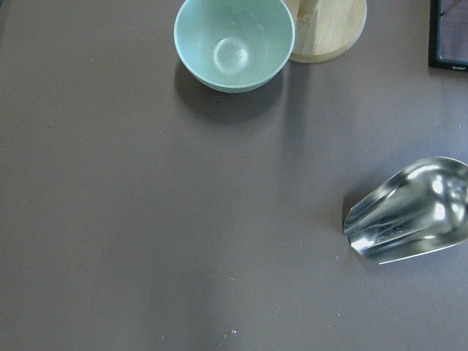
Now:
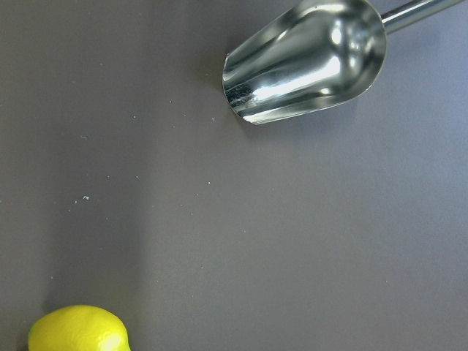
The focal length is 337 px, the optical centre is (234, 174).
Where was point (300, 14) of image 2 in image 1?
[405, 177]
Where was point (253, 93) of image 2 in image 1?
[371, 239]
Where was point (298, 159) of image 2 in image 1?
[414, 289]
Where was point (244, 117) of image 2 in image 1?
[364, 256]
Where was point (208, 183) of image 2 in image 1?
[337, 314]
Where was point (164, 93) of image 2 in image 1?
[295, 238]
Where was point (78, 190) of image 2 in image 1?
[227, 325]
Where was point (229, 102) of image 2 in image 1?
[350, 243]
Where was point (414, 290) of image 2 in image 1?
out of view
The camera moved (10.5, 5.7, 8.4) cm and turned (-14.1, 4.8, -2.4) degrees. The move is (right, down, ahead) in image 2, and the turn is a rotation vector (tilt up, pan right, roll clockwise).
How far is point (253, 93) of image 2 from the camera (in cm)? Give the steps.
Same point in image 1: (371, 239)
Lens distortion: small
Corrected for the turn = (371, 239) rotated by (14.1, -4.8, 2.4) degrees = (336, 159)
Disparity in x = 336 - 253 = 83 px
Pixels from centre = 336 - 234 = 102 px
Depth = (focal length * move right - pixels from centre * move ahead) / disparity = (337 * 10.5 - 102 * 8.4) / 83 = (3538.5 - 856.8) / 83 = 2681.7 / 83 = 32.3 cm
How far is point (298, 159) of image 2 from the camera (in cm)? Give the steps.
Same point in image 1: (414, 289)
Lens distortion: small
Corrected for the turn = (414, 289) rotated by (14.1, -4.8, 2.4) degrees = (368, 205)
Disparity in x = 368 - 298 = 70 px
Pixels from centre = 368 - 234 = 134 px
Depth = (focal length * move right - pixels from centre * move ahead) / disparity = (337 * 10.5 - 134 * 8.4) / 70 = (3538.5 - 1125.6) / 70 = 2412.9 / 70 = 34.5 cm
